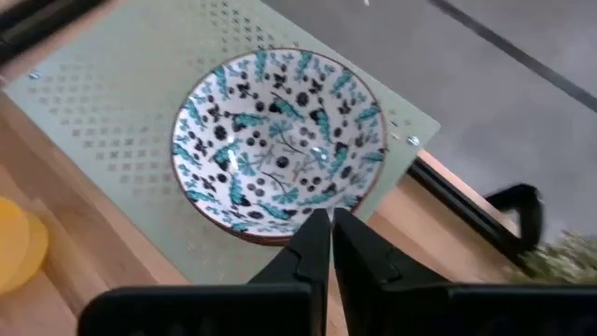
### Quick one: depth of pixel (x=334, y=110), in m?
0.197

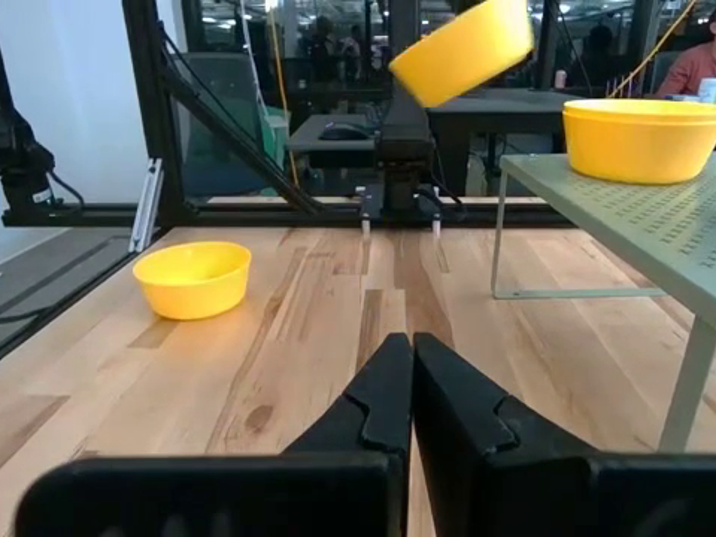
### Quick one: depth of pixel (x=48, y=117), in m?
2.766

